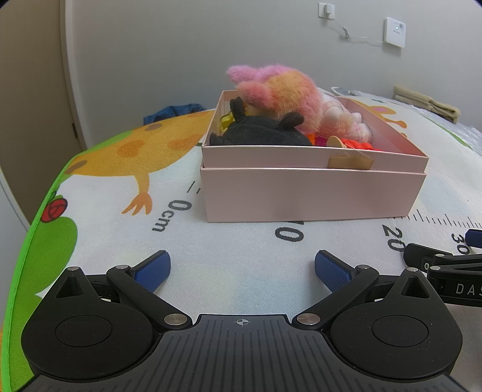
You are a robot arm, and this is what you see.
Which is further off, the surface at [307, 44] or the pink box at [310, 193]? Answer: The surface at [307, 44]
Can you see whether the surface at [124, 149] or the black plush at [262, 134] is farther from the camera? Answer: The surface at [124, 149]
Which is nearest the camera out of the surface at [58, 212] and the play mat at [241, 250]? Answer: The play mat at [241, 250]
